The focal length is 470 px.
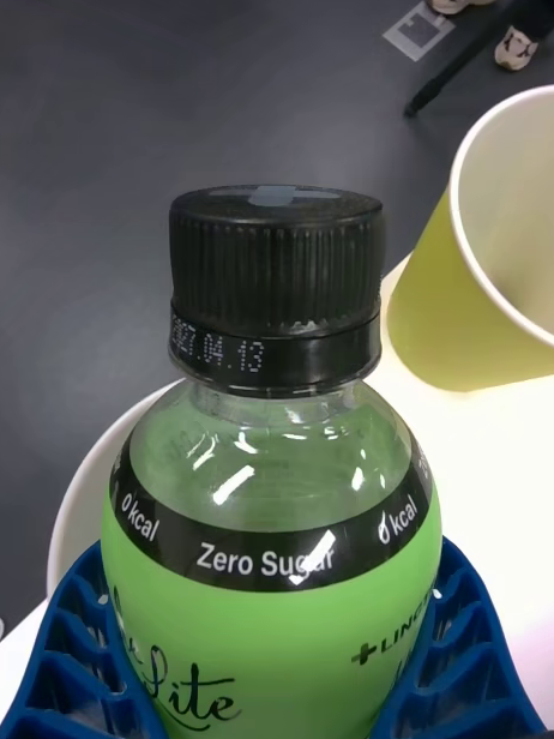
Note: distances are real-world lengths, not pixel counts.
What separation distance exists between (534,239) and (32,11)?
1.759 meters

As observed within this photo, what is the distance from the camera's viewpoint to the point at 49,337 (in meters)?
1.203

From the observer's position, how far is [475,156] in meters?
0.346

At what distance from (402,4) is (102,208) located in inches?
48.69

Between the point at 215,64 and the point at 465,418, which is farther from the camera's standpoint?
the point at 215,64

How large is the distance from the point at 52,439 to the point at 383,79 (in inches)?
57.19

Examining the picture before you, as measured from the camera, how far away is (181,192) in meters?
1.338

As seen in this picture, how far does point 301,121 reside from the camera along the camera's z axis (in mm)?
1426

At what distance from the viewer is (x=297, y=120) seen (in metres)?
1.427

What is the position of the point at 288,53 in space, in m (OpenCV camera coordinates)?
(0.036, -1.013, 1.490)

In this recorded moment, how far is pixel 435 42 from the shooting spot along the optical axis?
1545 mm

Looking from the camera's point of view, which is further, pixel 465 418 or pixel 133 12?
pixel 133 12

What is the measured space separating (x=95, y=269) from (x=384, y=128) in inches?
37.97

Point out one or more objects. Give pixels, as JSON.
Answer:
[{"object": "small clear green plastic bottle", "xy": [276, 544]}]

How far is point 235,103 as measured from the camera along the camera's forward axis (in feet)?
4.683

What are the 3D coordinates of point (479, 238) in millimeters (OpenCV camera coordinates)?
(206, -134, 478)

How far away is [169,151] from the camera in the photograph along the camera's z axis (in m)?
1.370

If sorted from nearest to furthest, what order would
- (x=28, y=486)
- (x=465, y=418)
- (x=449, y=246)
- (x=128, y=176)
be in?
(x=449, y=246), (x=465, y=418), (x=28, y=486), (x=128, y=176)
